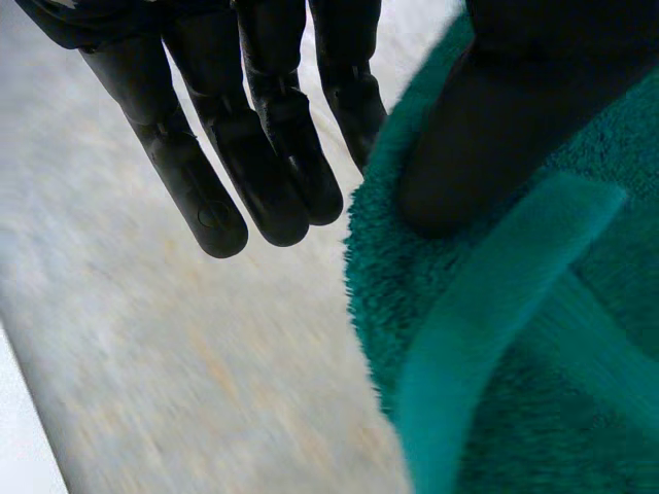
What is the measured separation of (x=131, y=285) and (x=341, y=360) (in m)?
0.281

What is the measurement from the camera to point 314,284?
19.28 inches

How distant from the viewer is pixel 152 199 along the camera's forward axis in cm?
54.9

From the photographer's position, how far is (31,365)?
486 mm

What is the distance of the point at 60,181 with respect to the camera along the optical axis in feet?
1.878

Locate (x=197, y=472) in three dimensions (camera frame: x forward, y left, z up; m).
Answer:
(0.434, 0.144, -0.241)

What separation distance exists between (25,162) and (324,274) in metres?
0.480

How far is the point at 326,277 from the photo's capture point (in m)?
0.491

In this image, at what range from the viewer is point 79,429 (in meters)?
0.457

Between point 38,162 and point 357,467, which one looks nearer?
point 357,467

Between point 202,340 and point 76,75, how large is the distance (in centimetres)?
48.2

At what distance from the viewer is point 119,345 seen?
0.486 meters

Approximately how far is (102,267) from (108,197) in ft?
0.336

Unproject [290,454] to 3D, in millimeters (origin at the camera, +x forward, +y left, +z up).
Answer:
(434, 43, -221)

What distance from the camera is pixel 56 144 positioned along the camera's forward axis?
594 mm

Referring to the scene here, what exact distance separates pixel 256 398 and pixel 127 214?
0.994 feet

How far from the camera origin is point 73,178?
0.572m

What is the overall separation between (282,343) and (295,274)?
3.29 inches

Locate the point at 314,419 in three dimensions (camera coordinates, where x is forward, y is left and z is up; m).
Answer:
(0.443, 0.017, -0.186)
